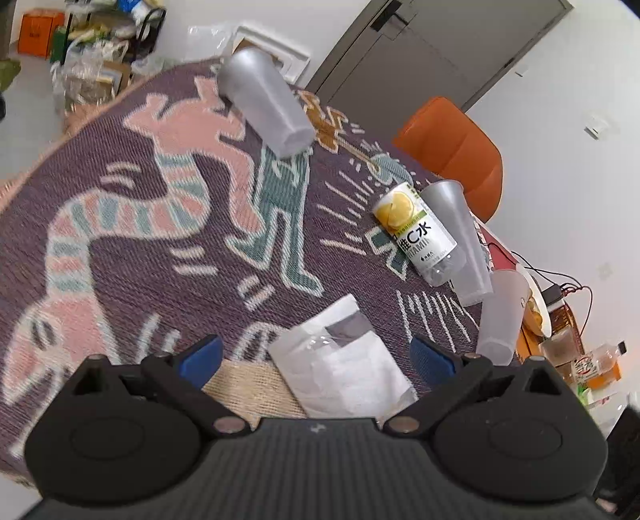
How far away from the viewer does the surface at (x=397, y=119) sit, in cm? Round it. 163
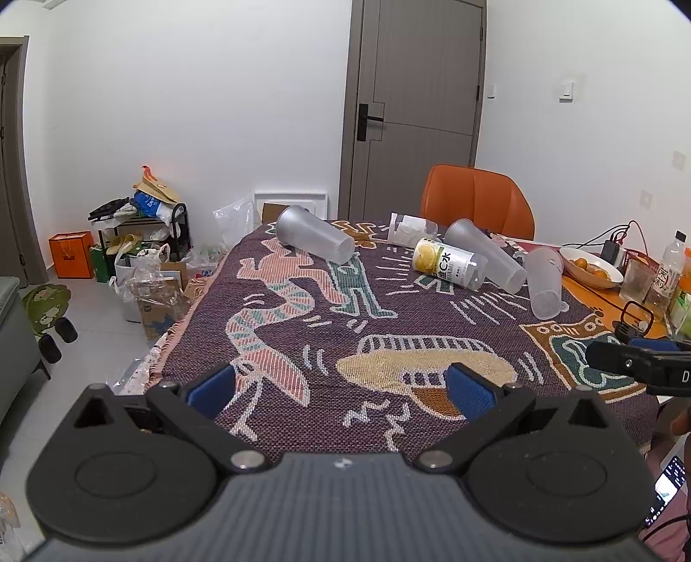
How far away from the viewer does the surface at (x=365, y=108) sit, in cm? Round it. 169
